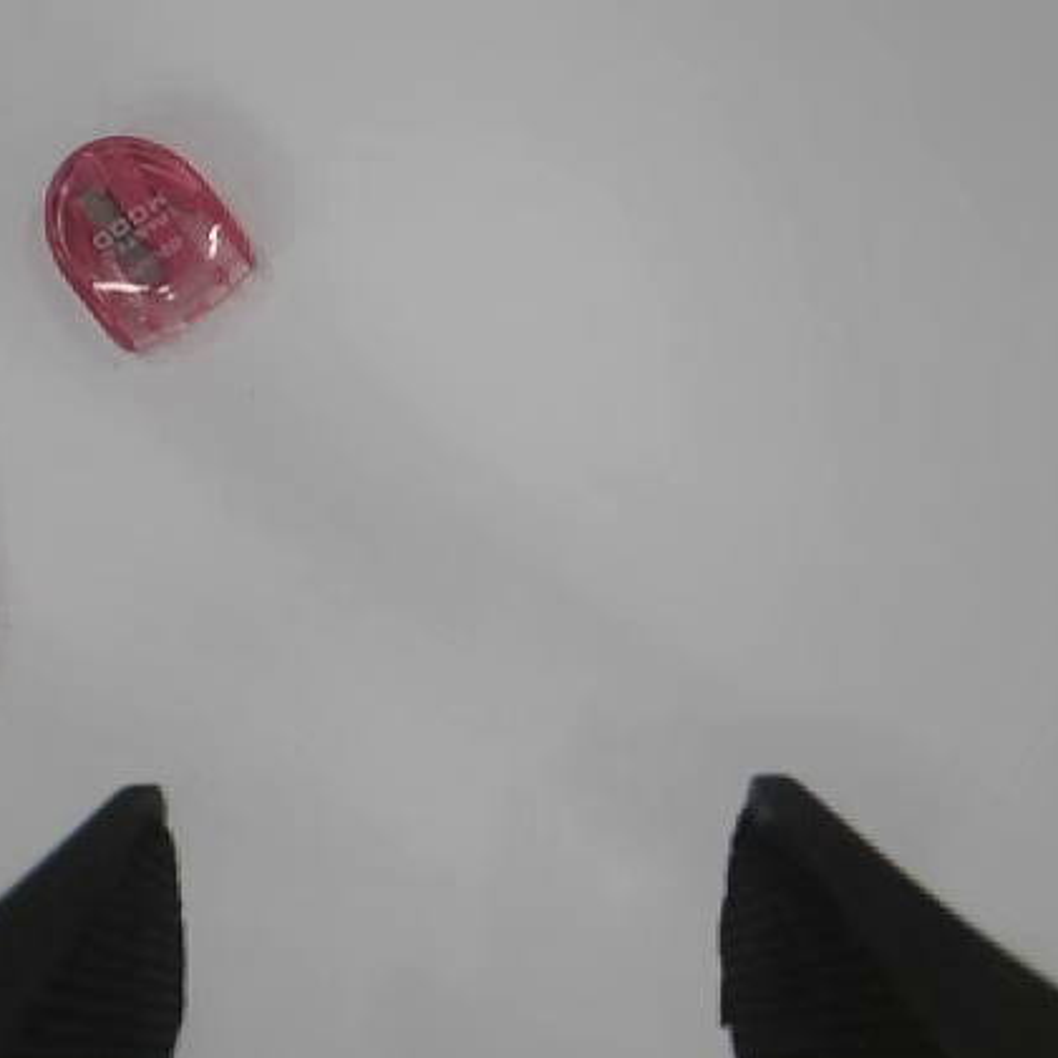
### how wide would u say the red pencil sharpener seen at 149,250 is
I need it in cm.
3.6

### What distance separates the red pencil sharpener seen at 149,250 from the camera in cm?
26.6

